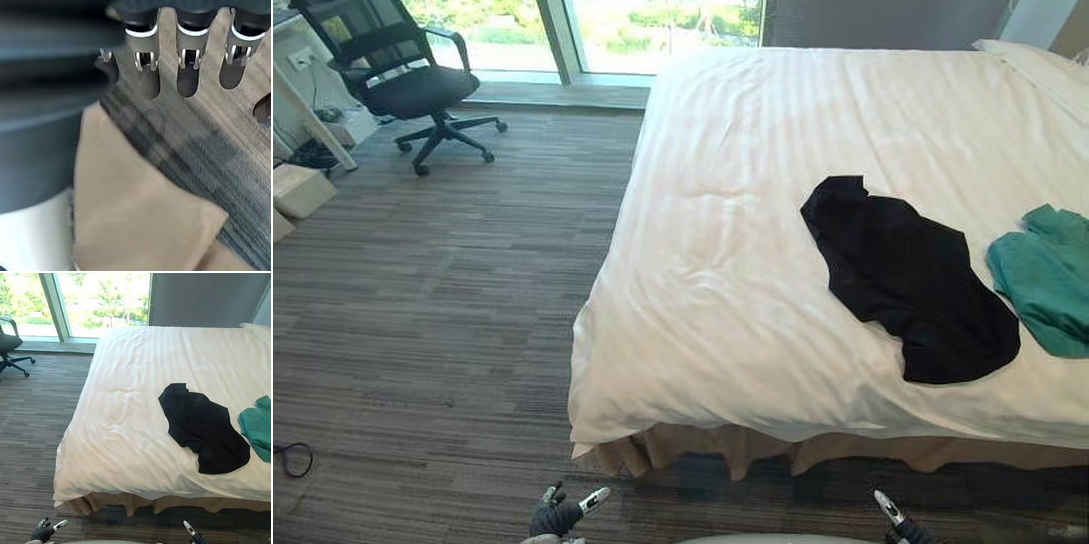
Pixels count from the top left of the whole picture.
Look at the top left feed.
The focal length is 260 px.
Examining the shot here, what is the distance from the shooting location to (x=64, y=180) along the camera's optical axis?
0.065 meters

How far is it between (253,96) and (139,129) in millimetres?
269

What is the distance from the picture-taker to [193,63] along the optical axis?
0.550ft

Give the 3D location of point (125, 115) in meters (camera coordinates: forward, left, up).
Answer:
(0.645, 0.021, 0.047)

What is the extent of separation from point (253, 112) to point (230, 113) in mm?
49

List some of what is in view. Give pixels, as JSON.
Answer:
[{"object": "tan skirt", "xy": [166, 260]}]

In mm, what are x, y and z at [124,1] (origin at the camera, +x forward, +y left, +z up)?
(77, 3, 37)

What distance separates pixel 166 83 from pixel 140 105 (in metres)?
0.078

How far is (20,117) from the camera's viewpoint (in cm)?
5.2

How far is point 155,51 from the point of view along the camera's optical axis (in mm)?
157

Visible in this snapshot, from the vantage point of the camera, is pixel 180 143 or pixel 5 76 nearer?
pixel 5 76

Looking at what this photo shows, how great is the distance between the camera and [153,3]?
81 millimetres

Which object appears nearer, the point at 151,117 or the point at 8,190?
the point at 8,190

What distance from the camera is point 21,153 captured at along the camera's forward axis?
5.6 cm

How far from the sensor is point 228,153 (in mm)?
559

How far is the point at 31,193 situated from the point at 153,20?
0.101 meters

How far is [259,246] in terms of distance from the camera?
0.537 m

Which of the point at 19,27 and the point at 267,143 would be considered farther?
the point at 267,143
